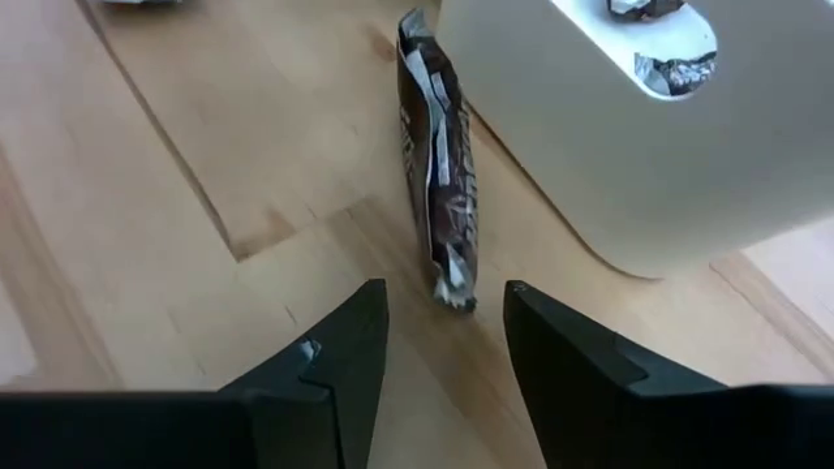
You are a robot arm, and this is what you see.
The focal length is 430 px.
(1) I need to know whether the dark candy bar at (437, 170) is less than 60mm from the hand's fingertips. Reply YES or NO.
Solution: YES
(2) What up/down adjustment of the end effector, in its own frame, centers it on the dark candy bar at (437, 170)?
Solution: up 33mm
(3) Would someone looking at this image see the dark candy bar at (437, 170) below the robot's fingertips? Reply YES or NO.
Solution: NO
